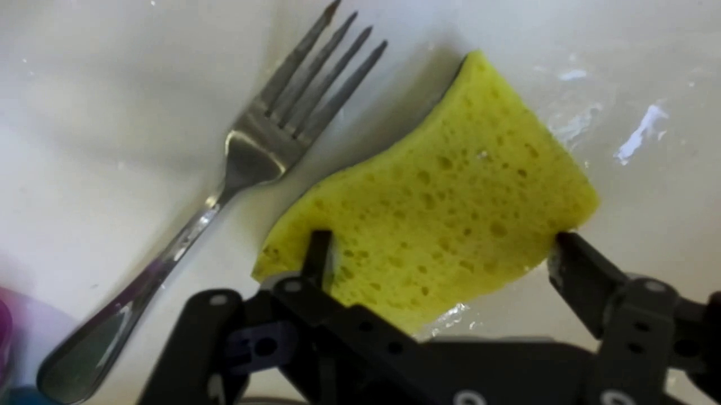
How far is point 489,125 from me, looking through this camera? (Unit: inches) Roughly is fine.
5 inches
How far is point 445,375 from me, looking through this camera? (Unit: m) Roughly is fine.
0.07 metres
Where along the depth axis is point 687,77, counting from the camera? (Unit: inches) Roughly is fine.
6 inches
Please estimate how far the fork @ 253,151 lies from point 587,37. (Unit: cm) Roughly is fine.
13 centimetres
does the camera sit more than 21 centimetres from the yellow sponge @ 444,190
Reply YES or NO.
NO
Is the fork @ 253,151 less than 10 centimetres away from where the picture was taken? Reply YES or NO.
NO
